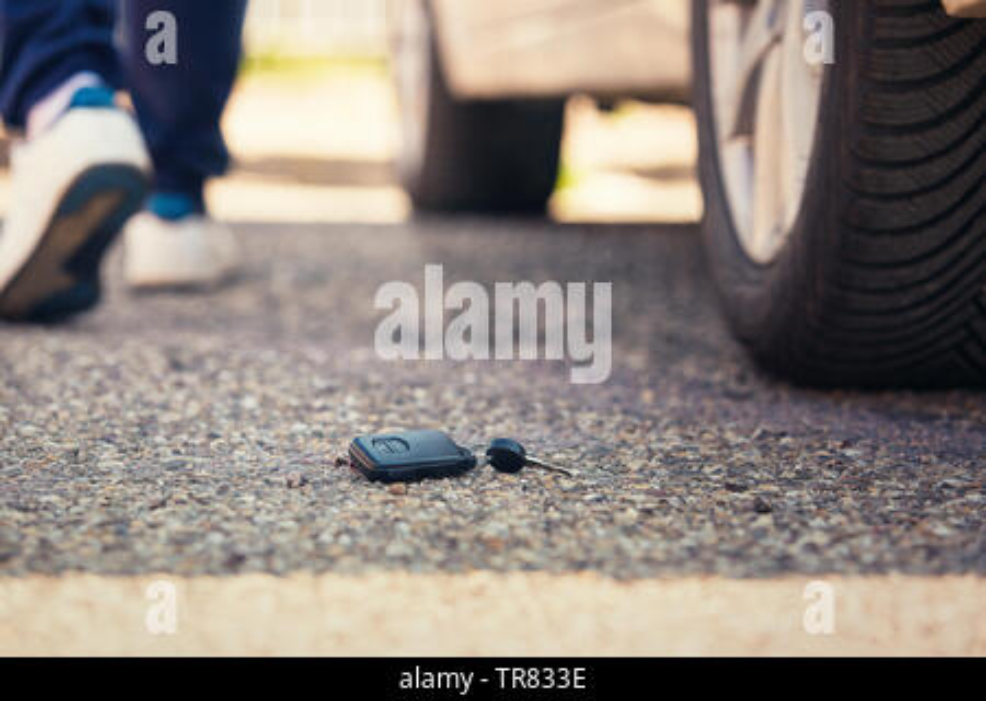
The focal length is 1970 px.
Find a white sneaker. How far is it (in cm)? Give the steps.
Position in the image: (178, 253)
Edge pixels: (123, 253), (237, 253)
Size in pixels = 237 - 123 = 114 px
Actual size ≈ 13.0 cm
Distance from the camera = focal length · actual size / size in pixels = 1970 · 13.0 / 114 = 224.6 cm
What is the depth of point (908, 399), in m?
1.740
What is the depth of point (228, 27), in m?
2.060
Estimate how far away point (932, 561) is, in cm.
139.6
